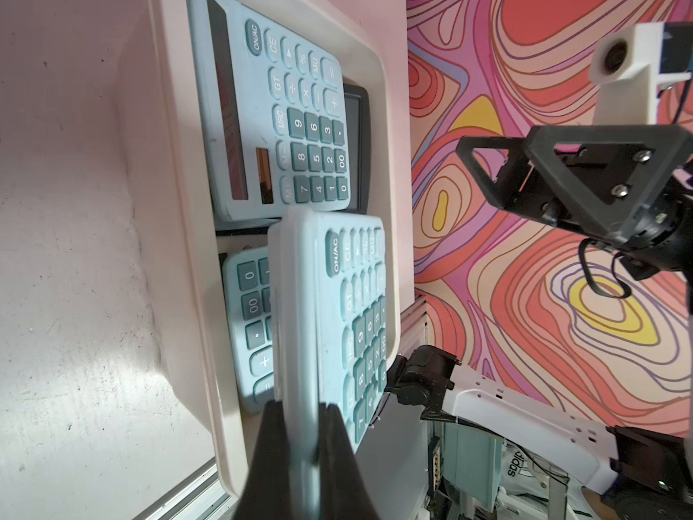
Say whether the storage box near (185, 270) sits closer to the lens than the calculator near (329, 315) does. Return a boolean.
false
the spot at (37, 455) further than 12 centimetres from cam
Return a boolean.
true
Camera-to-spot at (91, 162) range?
approximately 20.1 centimetres
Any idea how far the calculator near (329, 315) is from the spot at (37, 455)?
approximately 25.1 centimetres
